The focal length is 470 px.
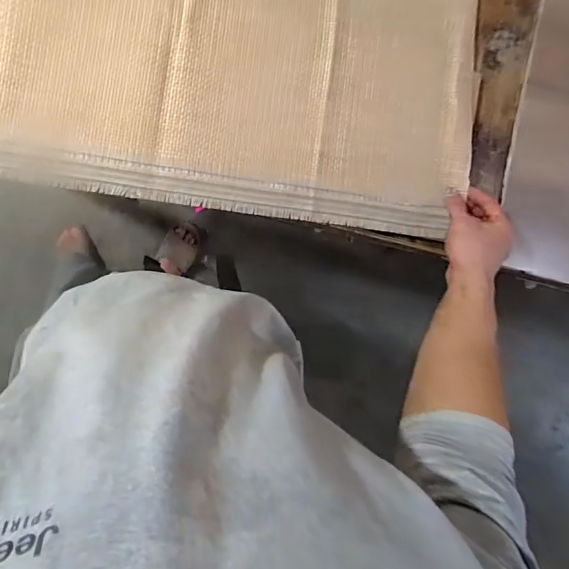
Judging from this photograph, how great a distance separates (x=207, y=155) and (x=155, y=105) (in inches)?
3.47

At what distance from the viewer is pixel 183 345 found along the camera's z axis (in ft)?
1.266

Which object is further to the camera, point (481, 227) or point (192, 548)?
point (481, 227)

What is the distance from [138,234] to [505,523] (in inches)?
51.22

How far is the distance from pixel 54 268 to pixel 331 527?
4.670 ft

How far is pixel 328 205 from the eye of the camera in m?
0.627

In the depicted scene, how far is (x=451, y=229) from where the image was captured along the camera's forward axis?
65.2 cm

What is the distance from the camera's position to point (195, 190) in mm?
560

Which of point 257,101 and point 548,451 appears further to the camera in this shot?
point 548,451

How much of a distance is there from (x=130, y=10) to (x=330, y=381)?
53.38 inches

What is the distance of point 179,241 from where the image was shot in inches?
57.07

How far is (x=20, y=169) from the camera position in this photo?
0.483 metres

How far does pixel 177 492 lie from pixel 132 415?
61mm

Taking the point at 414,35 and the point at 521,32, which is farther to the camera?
the point at 521,32

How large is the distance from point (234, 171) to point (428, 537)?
0.404m

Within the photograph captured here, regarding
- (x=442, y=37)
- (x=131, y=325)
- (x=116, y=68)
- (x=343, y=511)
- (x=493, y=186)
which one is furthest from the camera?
(x=493, y=186)

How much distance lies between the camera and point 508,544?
1.322 ft

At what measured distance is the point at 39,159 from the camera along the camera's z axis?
48.7 centimetres

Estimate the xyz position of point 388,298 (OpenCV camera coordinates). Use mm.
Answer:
(290, 21, 1550)

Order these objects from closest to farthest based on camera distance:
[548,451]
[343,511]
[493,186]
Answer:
1. [343,511]
2. [493,186]
3. [548,451]

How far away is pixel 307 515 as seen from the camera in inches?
11.06

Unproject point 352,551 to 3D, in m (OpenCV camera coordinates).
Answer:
(0.028, 0.129, 0.278)

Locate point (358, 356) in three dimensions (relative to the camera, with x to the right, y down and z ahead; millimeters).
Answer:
(205, 206, 1626)
